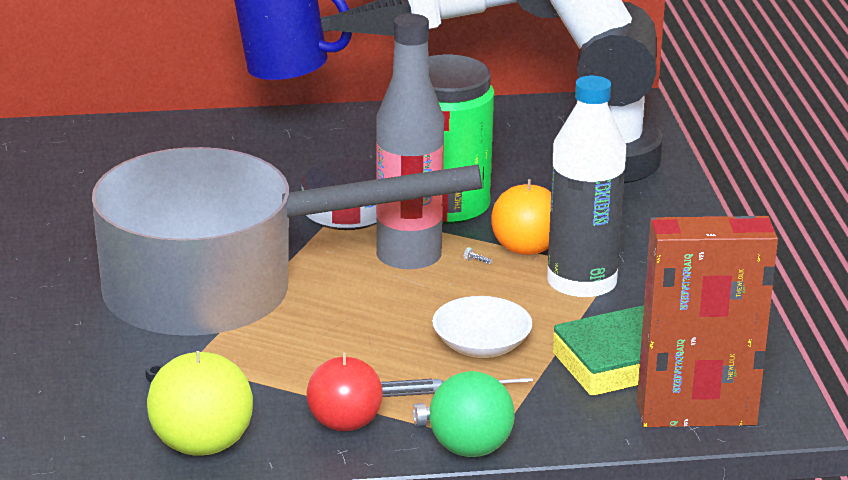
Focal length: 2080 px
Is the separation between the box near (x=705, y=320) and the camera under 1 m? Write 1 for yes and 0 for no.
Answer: 0
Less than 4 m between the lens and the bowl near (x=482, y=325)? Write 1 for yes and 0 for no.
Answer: 1
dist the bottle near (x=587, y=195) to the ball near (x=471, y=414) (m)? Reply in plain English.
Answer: The vector from the bottle near (x=587, y=195) to the ball near (x=471, y=414) has a length of 0.29 m.
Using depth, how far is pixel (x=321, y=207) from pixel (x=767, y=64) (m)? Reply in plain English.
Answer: The straight-line distance between pixel (x=321, y=207) and pixel (x=767, y=64) is 2.66 m.
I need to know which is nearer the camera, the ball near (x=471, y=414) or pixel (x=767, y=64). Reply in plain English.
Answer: Of the ball near (x=471, y=414) and pixel (x=767, y=64), nearest the camera position is the ball near (x=471, y=414).
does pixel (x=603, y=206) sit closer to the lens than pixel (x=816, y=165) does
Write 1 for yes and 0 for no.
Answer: 1
